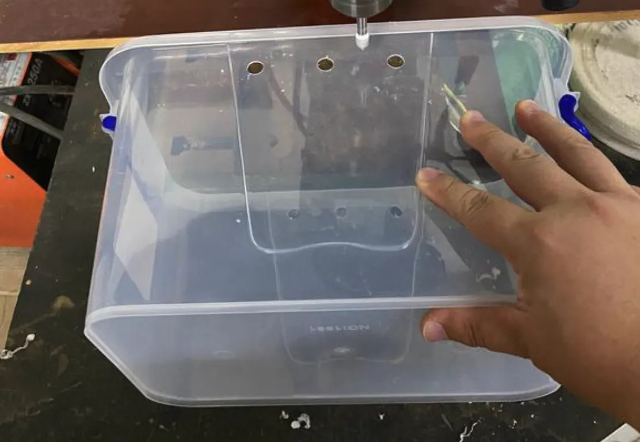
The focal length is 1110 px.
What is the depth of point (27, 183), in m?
1.059
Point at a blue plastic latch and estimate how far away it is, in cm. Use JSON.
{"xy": [570, 114], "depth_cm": 76.3}
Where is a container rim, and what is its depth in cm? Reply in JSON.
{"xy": [326, 32], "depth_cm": 78.5}
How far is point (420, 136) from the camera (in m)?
0.843
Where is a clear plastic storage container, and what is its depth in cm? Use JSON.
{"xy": [308, 210], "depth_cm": 85.2}
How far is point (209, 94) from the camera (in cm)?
83.6
